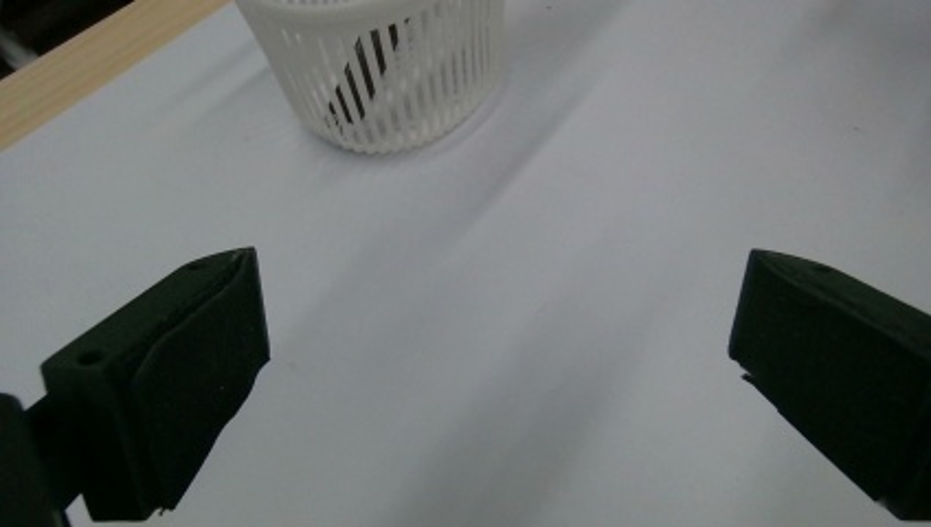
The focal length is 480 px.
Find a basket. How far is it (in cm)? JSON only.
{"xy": [385, 64], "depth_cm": 20.1}
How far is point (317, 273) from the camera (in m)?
0.224
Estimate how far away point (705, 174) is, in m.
0.244
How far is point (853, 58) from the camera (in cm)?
28.1
